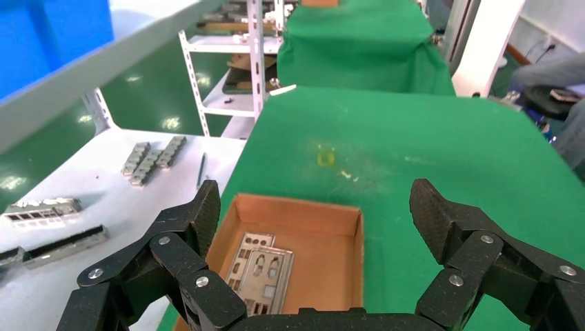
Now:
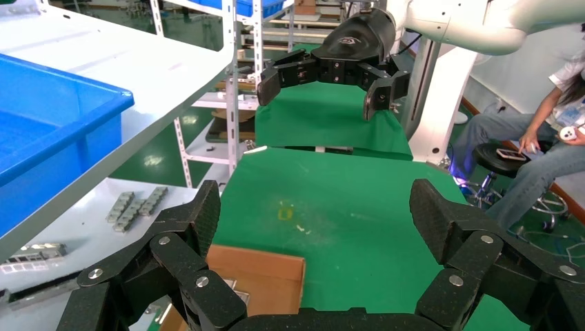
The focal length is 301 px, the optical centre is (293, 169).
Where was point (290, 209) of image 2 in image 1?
[331, 153]
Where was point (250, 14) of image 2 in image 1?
out of view
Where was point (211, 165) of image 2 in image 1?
[231, 117]
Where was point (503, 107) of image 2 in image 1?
[552, 45]
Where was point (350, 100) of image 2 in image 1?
[384, 35]
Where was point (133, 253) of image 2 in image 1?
on the gripper
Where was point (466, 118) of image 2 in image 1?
[507, 63]
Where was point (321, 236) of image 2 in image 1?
[372, 184]
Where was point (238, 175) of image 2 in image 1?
[265, 118]
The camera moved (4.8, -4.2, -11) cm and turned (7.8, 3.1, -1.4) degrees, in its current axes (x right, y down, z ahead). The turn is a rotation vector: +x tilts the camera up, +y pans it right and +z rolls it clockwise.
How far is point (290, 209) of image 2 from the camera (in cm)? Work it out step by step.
In image 1: (331, 153)
Lens distortion: small
With the camera's turn undone = (331, 153) rotated by (-7.8, -3.1, 1.4) degrees = (314, 195)
Disparity in x = 314 − 290 = 24 px
Pixels from centre = 314 − 293 = 21 px
Depth = (focal length × move right − pixels from centre × move ahead) ÷ disparity = (301 × 4.8 − 21 × (-11)) ÷ 24 = (1444.8 − (-231)) ÷ 24 = 1675.8 ÷ 24 = 69.8 cm
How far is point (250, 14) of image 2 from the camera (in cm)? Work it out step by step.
In image 1: out of view, so can't triangulate
Depth by eye ≈ 136.4 cm
